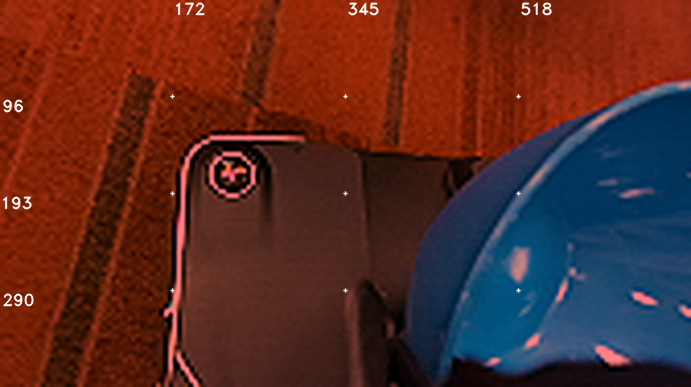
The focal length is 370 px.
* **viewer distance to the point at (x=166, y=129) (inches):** 27.8
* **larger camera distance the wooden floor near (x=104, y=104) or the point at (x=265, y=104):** point at (x=265, y=104)
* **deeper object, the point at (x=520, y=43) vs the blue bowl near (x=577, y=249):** point at (x=520, y=43)
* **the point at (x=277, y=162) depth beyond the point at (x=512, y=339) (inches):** 11.1
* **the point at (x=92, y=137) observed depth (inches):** 26.0
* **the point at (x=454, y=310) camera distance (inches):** 4.3
